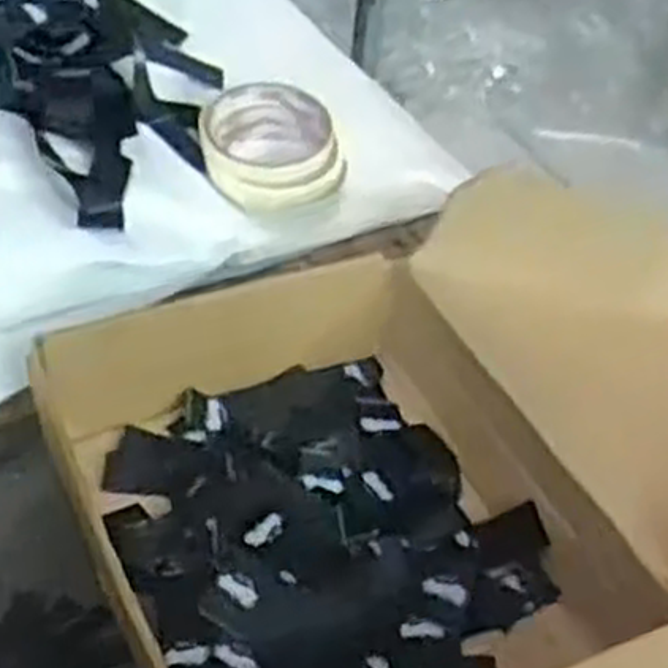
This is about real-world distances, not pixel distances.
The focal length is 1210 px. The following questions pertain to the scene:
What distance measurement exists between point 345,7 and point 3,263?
93.9 cm

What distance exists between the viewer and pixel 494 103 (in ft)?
4.993

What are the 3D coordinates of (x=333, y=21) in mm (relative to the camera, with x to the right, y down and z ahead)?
(-1, -385, 1490)

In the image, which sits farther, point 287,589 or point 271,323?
point 271,323

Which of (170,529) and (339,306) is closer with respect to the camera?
(170,529)

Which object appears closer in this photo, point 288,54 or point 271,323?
point 271,323

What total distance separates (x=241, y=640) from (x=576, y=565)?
160 mm

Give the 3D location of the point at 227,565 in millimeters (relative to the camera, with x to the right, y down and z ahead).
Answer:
(-50, 109, 564)

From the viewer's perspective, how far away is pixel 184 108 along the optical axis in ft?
2.535

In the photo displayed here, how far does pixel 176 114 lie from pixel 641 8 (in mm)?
889

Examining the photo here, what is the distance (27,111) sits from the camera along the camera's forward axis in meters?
0.674

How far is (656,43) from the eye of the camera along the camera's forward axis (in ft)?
4.942

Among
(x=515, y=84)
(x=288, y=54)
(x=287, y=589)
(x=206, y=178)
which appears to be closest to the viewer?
(x=287, y=589)

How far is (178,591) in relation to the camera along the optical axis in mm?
562

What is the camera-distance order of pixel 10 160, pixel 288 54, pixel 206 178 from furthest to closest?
1. pixel 288 54
2. pixel 206 178
3. pixel 10 160

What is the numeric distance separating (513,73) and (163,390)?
0.999 metres

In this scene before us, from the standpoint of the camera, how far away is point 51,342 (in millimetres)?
598

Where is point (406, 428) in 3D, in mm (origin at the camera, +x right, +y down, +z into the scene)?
(39, 51, 658)

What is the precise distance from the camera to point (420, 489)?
2.051ft

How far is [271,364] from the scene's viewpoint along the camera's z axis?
681 millimetres

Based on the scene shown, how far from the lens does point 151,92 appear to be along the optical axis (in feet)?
2.541

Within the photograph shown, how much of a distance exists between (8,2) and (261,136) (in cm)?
18.4

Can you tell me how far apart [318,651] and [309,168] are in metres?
0.335
